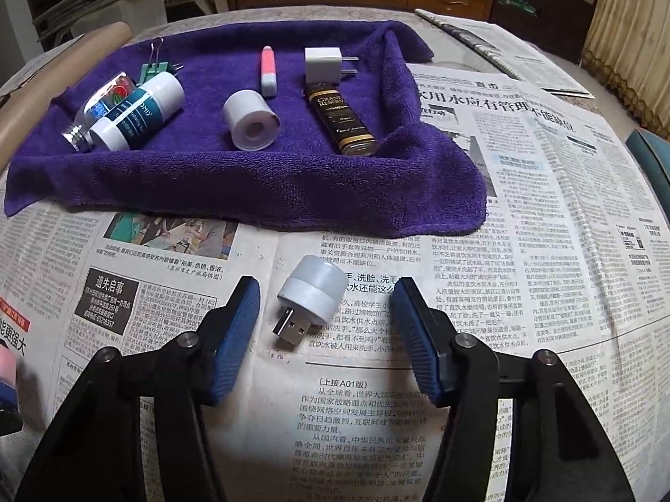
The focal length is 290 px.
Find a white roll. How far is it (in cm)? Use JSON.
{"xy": [253, 124], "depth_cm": 15.8}
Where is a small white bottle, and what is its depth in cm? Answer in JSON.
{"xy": [145, 111], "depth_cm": 16.7}
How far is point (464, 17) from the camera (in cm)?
151.9
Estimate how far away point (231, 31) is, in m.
0.25
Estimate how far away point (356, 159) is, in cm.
12.1
